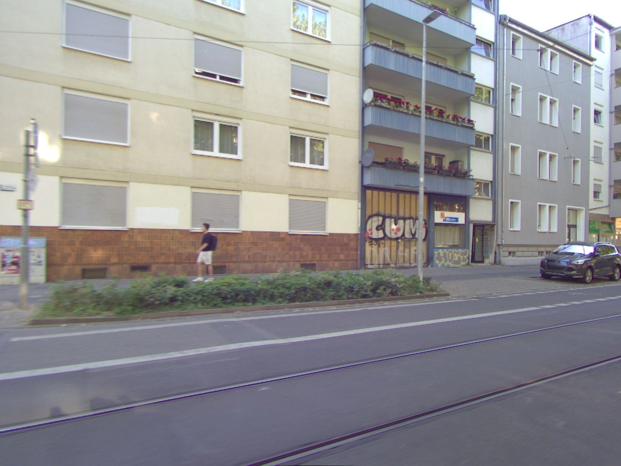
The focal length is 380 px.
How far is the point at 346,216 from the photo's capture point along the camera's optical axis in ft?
57.6

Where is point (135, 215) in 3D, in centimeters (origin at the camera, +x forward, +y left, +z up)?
(1322, 603, 59)

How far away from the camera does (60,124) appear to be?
40.1ft

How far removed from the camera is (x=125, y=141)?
42.8 feet

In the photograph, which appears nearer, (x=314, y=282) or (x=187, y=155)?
(x=314, y=282)

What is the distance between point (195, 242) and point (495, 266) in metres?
14.6

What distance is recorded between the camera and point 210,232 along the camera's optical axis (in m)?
12.8

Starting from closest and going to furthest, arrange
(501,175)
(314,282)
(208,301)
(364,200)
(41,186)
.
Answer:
(208,301) → (314,282) → (41,186) → (364,200) → (501,175)

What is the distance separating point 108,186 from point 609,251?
823 inches

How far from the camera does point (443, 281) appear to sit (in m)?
13.4

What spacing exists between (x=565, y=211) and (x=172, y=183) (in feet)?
92.8

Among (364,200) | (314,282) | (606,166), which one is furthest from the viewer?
(606,166)

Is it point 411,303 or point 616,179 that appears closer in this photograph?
point 411,303

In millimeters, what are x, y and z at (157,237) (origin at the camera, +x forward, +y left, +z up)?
(13549, 5397, -159)

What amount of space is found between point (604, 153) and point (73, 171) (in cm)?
3556

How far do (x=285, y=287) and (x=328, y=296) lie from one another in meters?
1.16

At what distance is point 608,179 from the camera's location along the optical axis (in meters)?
29.6

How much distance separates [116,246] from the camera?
12.9 meters

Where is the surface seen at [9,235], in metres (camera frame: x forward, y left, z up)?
(11.45, 8.92, -0.08)

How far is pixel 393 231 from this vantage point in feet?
62.6

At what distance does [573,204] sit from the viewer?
2742 cm

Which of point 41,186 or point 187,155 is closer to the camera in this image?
point 41,186

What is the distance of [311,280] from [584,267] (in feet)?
43.0
